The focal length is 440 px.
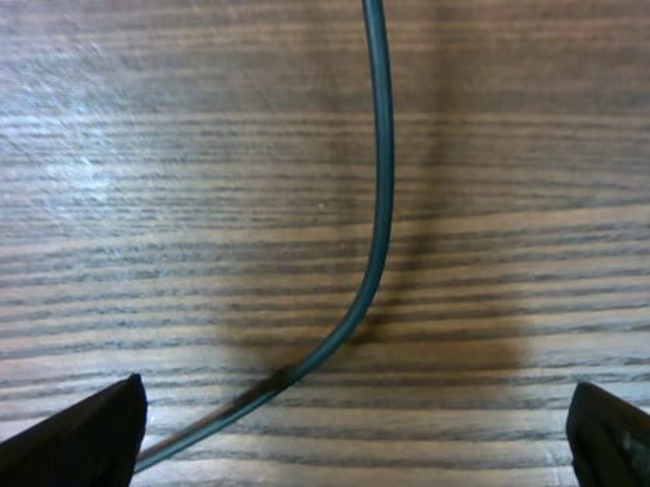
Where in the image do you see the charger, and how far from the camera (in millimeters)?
(383, 176), 100 millimeters

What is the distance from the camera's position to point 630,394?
104mm

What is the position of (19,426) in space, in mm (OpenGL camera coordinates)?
(-85, -51, -129)

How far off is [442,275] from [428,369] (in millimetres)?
25

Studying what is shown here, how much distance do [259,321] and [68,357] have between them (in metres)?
0.06

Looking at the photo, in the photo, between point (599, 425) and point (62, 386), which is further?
point (62, 386)

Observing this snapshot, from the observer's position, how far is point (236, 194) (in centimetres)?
11.2

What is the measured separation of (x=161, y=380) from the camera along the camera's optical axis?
0.398ft

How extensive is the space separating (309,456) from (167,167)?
0.08 meters

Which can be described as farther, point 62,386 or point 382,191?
point 62,386

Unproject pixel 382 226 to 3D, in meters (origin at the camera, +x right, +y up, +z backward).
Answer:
(0.014, 0.004, -0.104)

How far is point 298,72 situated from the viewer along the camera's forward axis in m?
0.11

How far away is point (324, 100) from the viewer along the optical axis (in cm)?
10.6

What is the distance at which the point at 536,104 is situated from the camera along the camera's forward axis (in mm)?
99

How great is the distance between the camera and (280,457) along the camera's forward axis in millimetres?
119

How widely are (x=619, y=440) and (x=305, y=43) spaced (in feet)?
0.34

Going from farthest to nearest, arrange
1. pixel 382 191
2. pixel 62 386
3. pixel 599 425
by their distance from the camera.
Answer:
pixel 62 386, pixel 382 191, pixel 599 425

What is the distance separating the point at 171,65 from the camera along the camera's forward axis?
0.11 m
